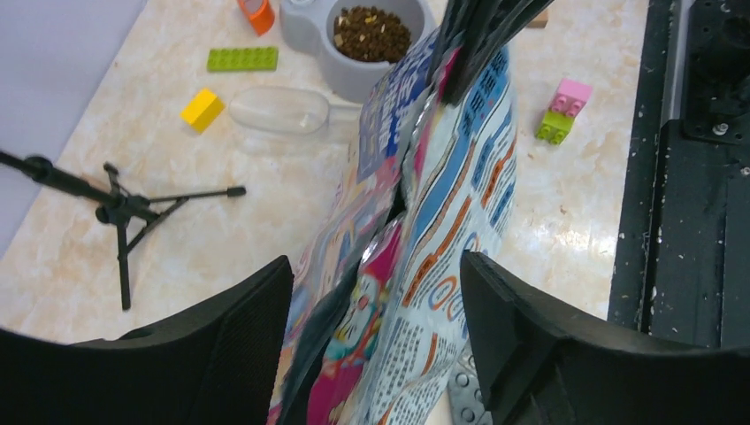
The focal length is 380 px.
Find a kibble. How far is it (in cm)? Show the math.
Location: (371, 33)
Opposite edges: (333, 33), (410, 35)
Size in pixels = sqrt((410 - 333)**2 + (35 - 33)**2) = 77 px
Actual size ~ 10.2 cm
Distance = focal length * actual size / size in pixels = 380 * 10.2 / 77 = 50.3 cm
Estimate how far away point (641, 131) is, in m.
0.46
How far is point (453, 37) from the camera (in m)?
0.13
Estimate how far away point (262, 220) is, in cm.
45.7
